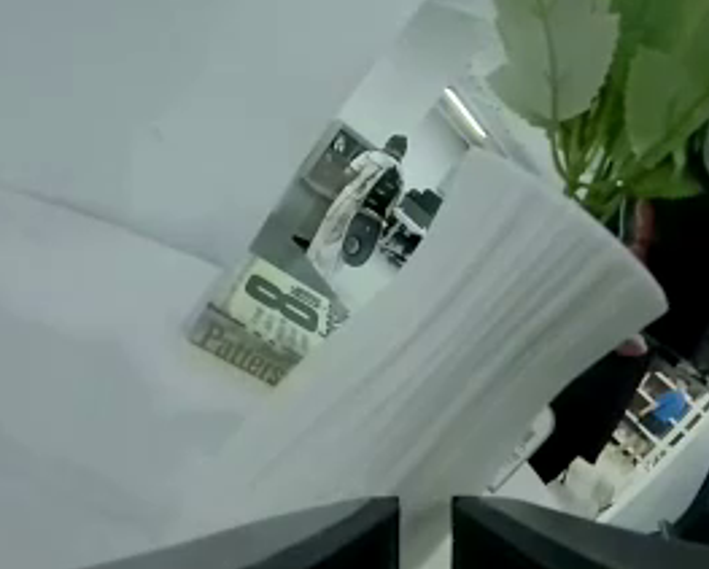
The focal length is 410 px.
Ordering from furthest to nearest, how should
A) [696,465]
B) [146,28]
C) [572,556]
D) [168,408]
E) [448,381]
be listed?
[696,465] > [146,28] > [168,408] > [448,381] > [572,556]

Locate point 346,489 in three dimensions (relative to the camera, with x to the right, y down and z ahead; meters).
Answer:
(-0.003, 0.058, 0.108)

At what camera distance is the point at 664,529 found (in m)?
0.917

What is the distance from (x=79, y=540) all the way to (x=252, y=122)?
0.426m

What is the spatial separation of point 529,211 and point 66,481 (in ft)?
0.826

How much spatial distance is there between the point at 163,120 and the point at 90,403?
0.296 metres

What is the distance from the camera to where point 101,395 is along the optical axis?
248mm

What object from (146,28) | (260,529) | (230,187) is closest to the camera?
(260,529)

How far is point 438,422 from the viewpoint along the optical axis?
10.4 cm

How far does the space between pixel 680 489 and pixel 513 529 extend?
76.89 inches

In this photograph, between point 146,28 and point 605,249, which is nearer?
point 605,249

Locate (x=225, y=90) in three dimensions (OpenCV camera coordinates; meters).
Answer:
(-0.144, -0.209, 0.415)

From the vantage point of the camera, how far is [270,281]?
1.533 feet

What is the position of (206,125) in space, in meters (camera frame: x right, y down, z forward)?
(-0.166, -0.175, 0.429)

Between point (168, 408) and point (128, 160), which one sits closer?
point (168, 408)

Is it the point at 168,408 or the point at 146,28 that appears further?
the point at 146,28

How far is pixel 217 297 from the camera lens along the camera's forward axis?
369 millimetres

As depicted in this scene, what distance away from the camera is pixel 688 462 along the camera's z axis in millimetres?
1299

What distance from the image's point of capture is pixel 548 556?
2.42 inches

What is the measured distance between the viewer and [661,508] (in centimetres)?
127.5

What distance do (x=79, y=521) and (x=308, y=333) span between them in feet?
0.892

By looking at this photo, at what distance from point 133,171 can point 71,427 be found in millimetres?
295

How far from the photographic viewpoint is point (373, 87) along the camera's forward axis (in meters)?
3.669
